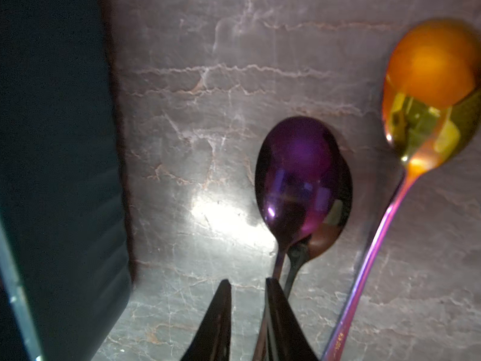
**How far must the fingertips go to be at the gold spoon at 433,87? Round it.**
~4 in

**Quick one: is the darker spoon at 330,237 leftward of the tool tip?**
no

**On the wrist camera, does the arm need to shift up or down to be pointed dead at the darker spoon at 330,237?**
up

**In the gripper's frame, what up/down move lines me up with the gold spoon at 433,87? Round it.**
up by 3 in

